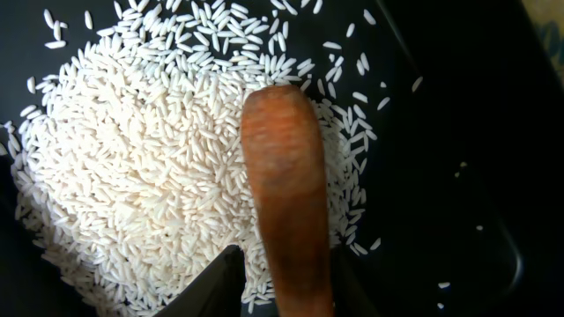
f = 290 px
Distance of pixel (247,22) from camera < 20 cm?
Options: No | Yes

Yes

what depth is pixel (220,64) at
Options: 10.8 cm | 19.4 cm

10.8 cm

what's the gap in depth from pixel (323,240) to pixel (204,181)

2.1 cm

What distance separates pixel (27,187) from the camera?
Options: 5.3 cm | 2.5 cm | 1.2 cm | 11.2 cm

11.2 cm

How far does the camera sit from pixel (379,33)?
Options: 3.0 cm | 20.7 cm | 10.8 cm | 5.7 cm

10.8 cm

depth of pixel (51,305)
Options: 30.4 cm | 18.7 cm | 11.5 cm

11.5 cm

